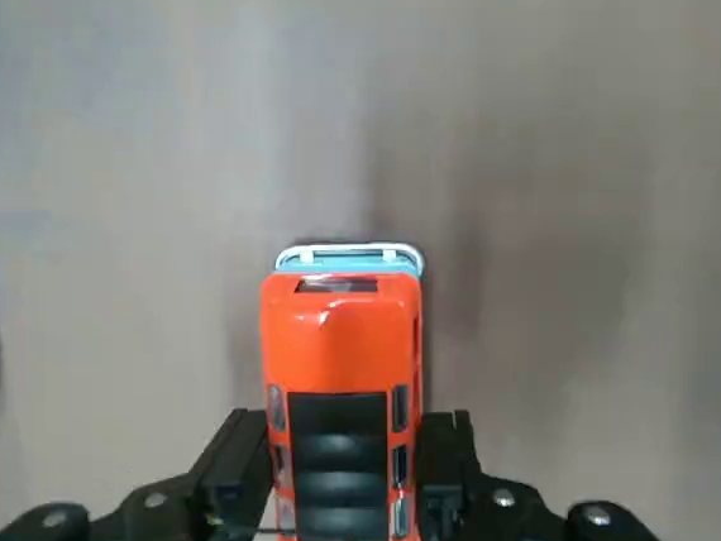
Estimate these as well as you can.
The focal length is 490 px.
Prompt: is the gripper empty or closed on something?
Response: closed on something

Prompt: Compute the norm of the vector from the spot at 648,168 to the orange-and-blue bus located at 342,397. Round it.
Response: about 13 centimetres

Prompt: I'd like the distance from the camera to the spot at 211,199. Round it.
Response: about 18 centimetres

Prompt: Along the viewing direction, how far away is the spot at 123,92? Round it.
Response: about 17 centimetres

Prompt: Tell me how far into the scene the orange-and-blue bus located at 342,397 sits, measured from the camera. Round it.
Response: about 13 centimetres

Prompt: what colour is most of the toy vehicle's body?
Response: bright orange

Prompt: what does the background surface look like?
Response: It's a plain, smooth greyish surface with blurry darker patches.

